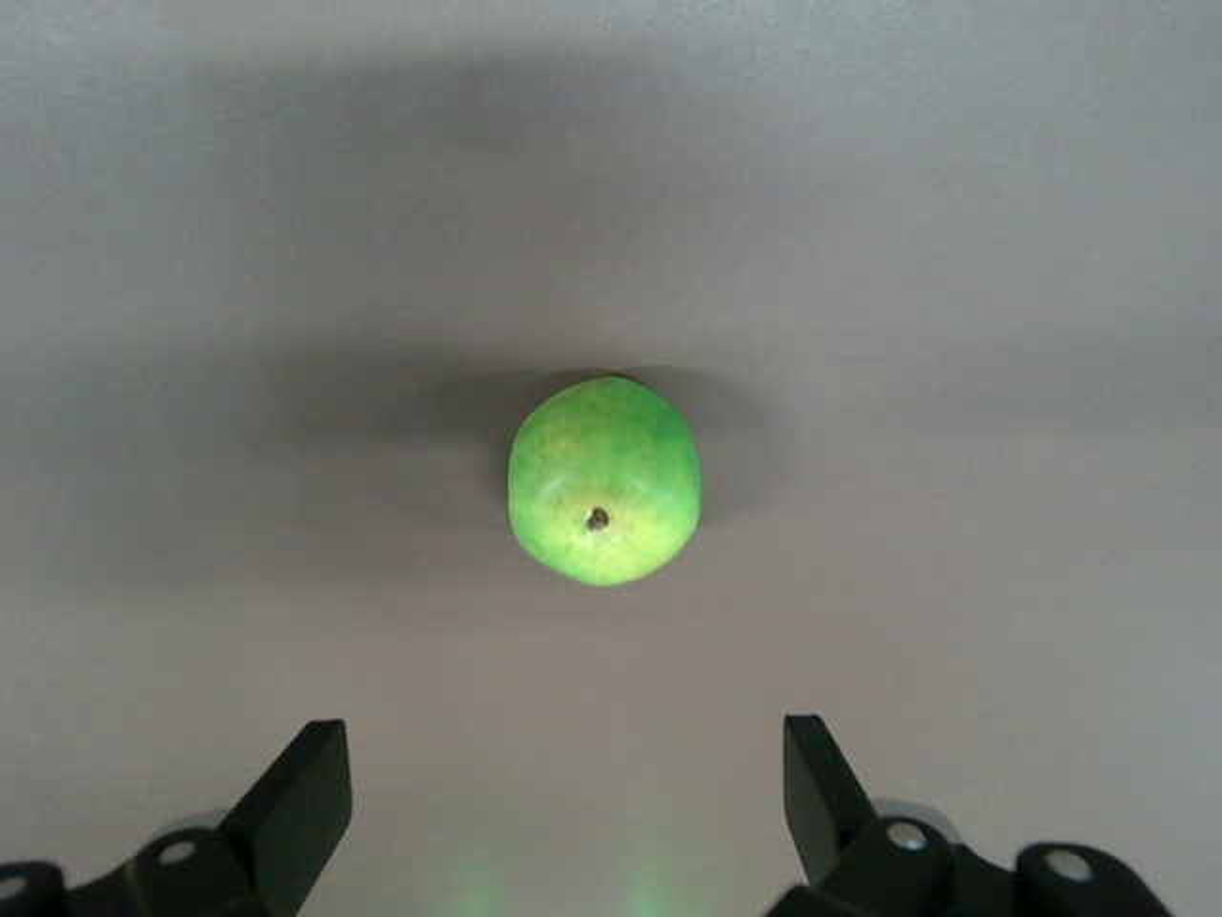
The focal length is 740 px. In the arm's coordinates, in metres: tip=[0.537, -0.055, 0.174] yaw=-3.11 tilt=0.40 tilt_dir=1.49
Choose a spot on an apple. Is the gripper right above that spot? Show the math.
Apple: at (602, 505)
Going straight down, the gripper lands at: (597, 466)
Gap right in the picture ~ 0.002 m
Gap up in the picture ~ -0.014 m
Picture right, in the arm's axes = (cos(yaw), sin(yaw)) = (cos(-3.11), sin(-3.11)) = (-1.000, -0.032)
Picture up, in the arm's axes = (-sin(yaw), cos(yaw)) = (0.032, -1.000)
Move = gap right * picture right + gap up * picture up = 0.002 * (-1.000, -0.032) + (-0.014) * (0.032, -1.000) = (-0.002, 0.014) m
Target = tip + move = (0.537, -0.055) + (-0.002, 0.014) = (0.535, -0.041) m
Length of the move = sqrt((-0.002)**2 + 0.014**2) = 0.014 m
Lined up (within 0.02 m)? 0.014 < 0.02, so yes
